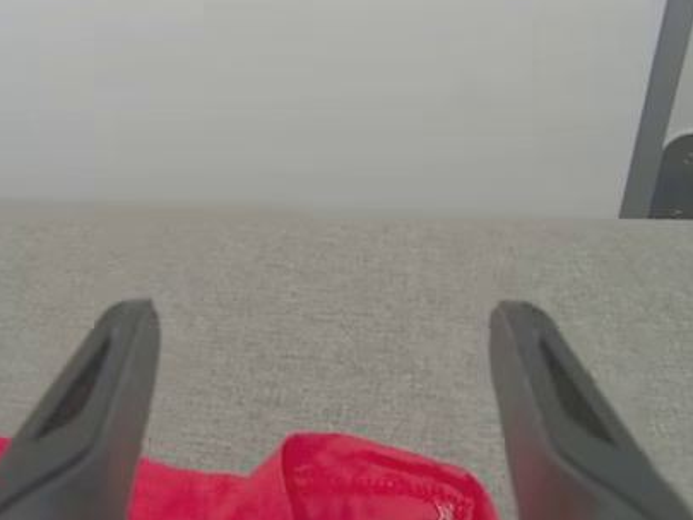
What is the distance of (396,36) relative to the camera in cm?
52.1

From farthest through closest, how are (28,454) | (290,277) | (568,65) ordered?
(568,65), (290,277), (28,454)

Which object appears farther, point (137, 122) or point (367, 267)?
point (137, 122)

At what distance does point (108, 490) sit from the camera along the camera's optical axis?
0.088 metres

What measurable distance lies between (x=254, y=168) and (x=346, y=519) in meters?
0.374

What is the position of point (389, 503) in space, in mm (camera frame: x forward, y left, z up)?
(262, -13, -72)

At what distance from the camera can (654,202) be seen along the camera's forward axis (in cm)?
65.2

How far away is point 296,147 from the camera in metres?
0.584

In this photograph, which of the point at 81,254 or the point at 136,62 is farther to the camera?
the point at 136,62

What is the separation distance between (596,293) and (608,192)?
0.829ft

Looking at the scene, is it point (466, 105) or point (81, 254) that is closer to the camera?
point (81, 254)

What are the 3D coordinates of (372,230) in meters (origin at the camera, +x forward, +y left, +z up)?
(0.388, -0.012, 0.014)

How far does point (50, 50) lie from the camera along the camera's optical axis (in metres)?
0.550

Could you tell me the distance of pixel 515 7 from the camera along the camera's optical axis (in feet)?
1.644

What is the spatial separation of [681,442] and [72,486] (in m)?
0.252

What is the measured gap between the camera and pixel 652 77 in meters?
0.532

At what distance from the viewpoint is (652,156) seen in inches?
23.19

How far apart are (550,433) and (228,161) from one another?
0.526 metres

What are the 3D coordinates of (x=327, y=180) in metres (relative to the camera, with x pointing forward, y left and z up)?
(0.599, 0.013, 0.057)

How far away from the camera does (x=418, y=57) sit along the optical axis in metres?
0.529

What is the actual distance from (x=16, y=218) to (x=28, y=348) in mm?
102

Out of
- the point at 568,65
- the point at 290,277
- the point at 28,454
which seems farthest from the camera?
the point at 568,65

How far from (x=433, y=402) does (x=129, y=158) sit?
0.372 metres
